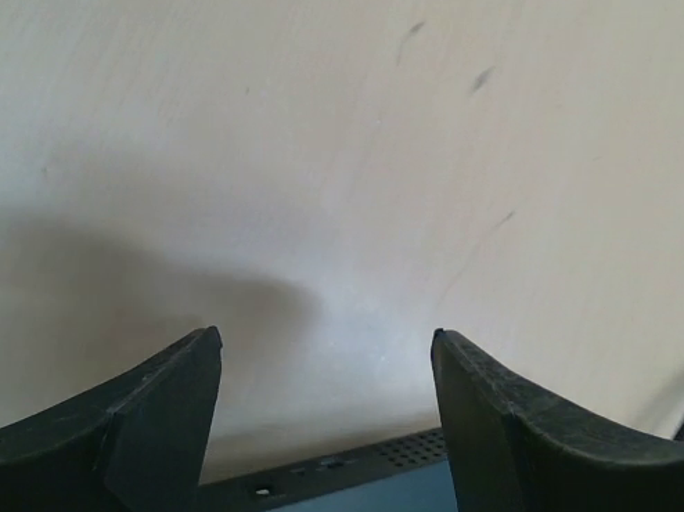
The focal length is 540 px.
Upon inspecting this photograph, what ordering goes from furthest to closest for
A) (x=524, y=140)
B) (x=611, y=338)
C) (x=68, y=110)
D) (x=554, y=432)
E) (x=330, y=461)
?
1. (x=611, y=338)
2. (x=524, y=140)
3. (x=330, y=461)
4. (x=68, y=110)
5. (x=554, y=432)

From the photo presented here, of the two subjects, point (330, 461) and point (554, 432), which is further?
point (330, 461)

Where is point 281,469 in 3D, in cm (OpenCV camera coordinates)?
(-2.0, 7.0, 17.5)

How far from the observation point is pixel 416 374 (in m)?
0.20

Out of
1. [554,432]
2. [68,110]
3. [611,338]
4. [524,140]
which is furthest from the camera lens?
[611,338]

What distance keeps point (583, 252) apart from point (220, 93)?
0.17 m

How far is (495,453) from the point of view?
9.1cm

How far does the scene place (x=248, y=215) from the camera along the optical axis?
17.2cm

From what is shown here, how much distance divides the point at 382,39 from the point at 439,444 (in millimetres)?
144

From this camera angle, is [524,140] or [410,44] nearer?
[410,44]

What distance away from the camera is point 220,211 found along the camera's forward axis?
0.17 meters

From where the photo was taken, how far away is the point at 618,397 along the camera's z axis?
9.91 inches

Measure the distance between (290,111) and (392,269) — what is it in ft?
0.21

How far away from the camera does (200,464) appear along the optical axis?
0.426 feet

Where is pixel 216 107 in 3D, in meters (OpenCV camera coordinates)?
(-0.038, -0.045, 0.167)

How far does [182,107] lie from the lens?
0.535 ft

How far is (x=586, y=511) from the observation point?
0.184ft

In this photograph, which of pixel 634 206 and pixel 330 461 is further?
pixel 634 206

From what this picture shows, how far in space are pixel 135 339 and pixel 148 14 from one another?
3.70 inches

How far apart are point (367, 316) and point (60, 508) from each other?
13.2 centimetres

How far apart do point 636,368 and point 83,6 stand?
26.8 cm

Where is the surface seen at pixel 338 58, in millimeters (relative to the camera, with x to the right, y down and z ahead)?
(-1, -66, 185)

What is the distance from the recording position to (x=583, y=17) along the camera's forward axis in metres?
0.23
